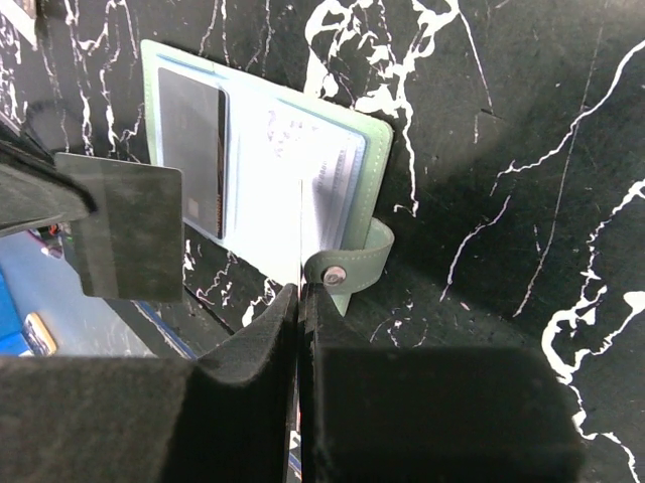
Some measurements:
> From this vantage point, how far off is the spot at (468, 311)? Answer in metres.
About 0.164 m.
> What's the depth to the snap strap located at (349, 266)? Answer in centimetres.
About 15.7 cm.
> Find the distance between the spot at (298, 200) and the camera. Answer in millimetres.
About 189 mm.
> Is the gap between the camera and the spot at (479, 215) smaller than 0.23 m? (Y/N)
Y.
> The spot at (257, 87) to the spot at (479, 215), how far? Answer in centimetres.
About 11.5 cm.
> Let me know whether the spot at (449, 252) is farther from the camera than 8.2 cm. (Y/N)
Y.
